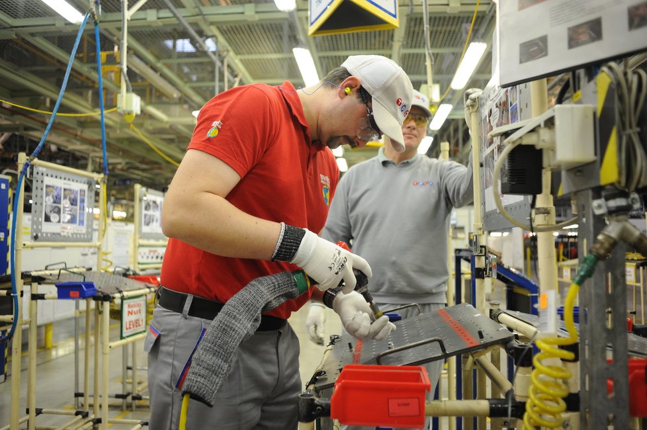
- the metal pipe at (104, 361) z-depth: 301 cm
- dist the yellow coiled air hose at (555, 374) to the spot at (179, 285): 89 cm
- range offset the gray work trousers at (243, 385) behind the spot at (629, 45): 44 cm
